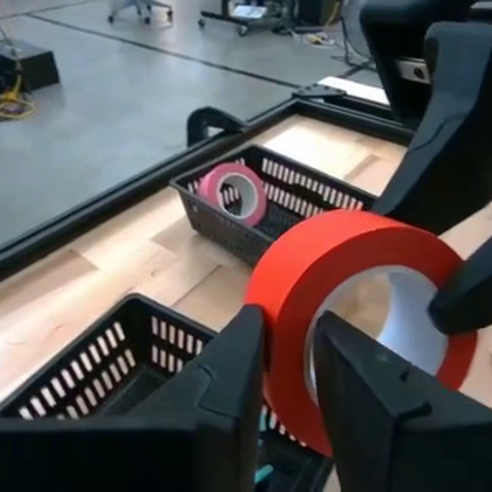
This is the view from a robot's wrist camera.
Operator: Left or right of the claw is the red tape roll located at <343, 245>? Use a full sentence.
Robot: From the hand's current position, the red tape roll located at <343, 245> is to the right.
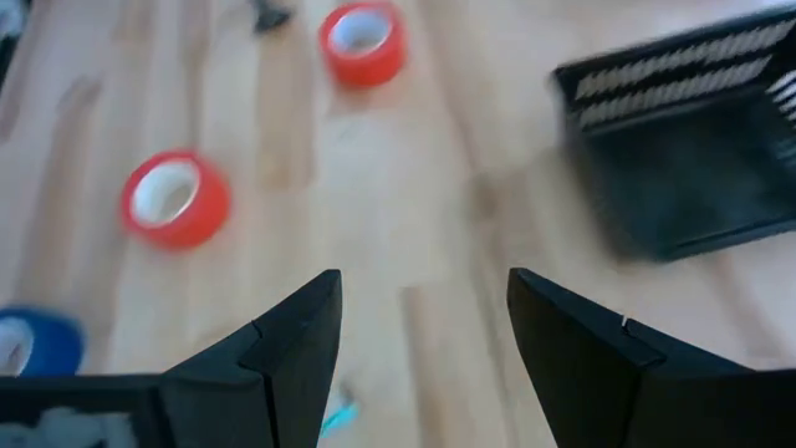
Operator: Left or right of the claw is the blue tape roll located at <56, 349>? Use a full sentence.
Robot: From the hand's current position, the blue tape roll located at <56, 349> is to the left.
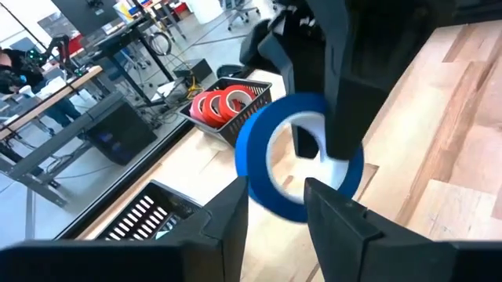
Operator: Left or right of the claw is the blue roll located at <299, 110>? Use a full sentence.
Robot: From the hand's current position, the blue roll located at <299, 110> is to the right.
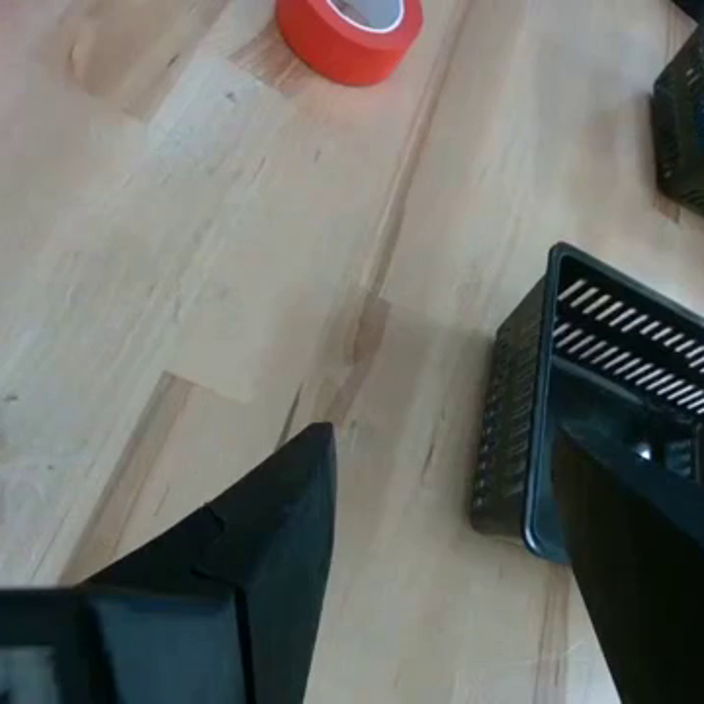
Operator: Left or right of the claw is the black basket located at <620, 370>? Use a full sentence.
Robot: From the hand's current position, the black basket located at <620, 370> is to the right.
